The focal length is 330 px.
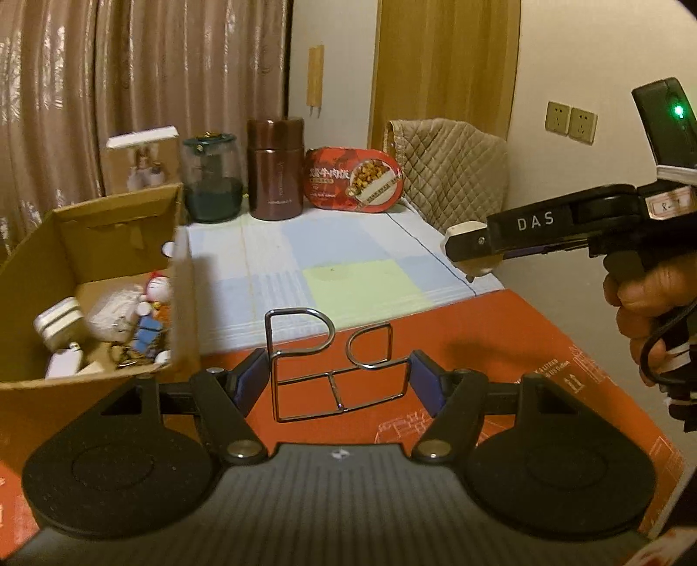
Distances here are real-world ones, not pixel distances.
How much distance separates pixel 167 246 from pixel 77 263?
156mm

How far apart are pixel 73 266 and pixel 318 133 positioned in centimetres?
87.6

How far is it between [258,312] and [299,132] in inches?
14.12

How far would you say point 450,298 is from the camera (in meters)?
0.434

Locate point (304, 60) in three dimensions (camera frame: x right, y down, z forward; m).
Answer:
(-0.135, -0.815, 1.031)

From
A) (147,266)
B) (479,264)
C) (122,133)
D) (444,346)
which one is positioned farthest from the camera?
(122,133)

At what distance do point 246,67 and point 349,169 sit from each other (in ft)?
3.305

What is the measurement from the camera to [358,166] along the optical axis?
63.7 centimetres

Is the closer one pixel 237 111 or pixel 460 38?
pixel 460 38

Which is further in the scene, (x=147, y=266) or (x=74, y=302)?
(x=147, y=266)

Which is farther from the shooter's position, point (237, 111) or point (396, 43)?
point (237, 111)

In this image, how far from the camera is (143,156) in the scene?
0.454 m

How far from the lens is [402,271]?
48.7 centimetres

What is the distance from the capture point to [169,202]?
1.299ft

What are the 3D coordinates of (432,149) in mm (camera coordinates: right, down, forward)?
(231, -315, 747)

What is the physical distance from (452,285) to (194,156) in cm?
48.7

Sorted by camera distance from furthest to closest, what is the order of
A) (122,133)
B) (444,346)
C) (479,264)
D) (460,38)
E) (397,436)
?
(122,133) → (460,38) → (444,346) → (397,436) → (479,264)

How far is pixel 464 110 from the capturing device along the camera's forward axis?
77.8 cm

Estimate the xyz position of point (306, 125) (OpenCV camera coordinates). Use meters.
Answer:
(-0.128, -0.569, 1.134)

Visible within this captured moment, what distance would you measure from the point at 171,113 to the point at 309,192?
1020mm

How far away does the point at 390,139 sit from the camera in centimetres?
72.3

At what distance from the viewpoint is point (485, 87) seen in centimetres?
76.3

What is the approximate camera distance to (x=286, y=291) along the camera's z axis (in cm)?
42.6
